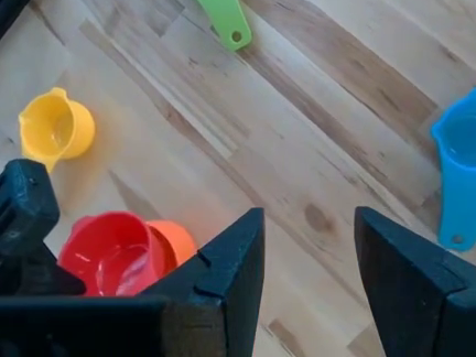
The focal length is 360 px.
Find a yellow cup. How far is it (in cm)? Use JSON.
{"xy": [56, 121], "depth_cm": 40.3}
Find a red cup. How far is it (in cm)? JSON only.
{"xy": [117, 255], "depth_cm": 32.9}
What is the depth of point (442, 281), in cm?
6.3
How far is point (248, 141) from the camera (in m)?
0.37
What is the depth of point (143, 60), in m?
0.40
